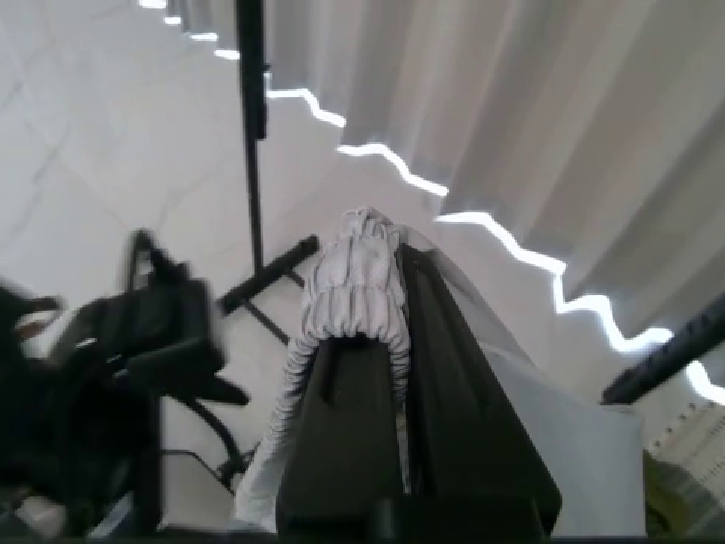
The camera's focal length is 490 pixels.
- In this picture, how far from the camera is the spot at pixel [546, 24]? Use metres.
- About 1.04 m.
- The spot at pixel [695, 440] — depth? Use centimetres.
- About 72 cm.
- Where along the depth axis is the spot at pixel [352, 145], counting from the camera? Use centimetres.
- About 159 cm.
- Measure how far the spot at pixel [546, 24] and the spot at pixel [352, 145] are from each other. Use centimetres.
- About 70 cm.
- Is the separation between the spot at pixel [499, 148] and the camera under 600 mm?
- No.
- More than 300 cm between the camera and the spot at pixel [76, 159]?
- No.
